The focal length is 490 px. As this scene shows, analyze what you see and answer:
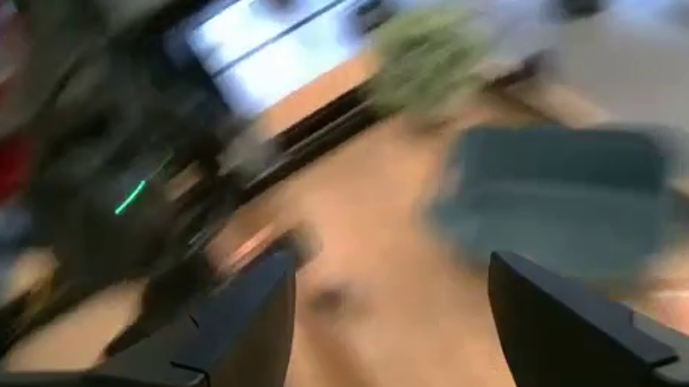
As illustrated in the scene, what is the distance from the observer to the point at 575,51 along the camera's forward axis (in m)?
1.933

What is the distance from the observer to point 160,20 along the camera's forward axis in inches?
37.00

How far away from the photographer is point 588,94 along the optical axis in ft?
5.763

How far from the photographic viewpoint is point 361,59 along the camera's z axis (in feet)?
2.570

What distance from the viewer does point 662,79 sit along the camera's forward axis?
1.683 m

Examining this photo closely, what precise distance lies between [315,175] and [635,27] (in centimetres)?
184.0

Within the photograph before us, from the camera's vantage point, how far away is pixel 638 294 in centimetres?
40.2

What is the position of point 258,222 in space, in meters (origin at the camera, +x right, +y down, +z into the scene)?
(-0.111, 0.037, 0.637)

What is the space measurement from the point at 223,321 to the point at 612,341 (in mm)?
54

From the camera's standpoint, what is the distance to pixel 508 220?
49.9 cm

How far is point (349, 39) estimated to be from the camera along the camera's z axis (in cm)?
261.4

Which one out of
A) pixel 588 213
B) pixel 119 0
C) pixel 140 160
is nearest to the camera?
pixel 140 160

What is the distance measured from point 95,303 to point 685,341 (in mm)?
699

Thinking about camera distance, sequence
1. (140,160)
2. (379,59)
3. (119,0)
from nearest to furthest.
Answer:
(140,160), (379,59), (119,0)

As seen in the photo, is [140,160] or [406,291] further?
[406,291]

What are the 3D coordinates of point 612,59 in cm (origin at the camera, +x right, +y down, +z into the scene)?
(102.5, -51.2, 183.2)

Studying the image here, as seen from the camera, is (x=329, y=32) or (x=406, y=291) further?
(x=329, y=32)

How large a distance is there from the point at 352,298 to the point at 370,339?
0.052 m

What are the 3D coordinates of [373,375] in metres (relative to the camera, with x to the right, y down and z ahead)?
(0.026, 0.165, 0.445)

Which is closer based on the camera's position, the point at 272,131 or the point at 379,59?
the point at 379,59

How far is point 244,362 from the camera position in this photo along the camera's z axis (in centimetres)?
7.1

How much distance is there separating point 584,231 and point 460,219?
0.118 metres

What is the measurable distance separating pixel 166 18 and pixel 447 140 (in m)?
0.636
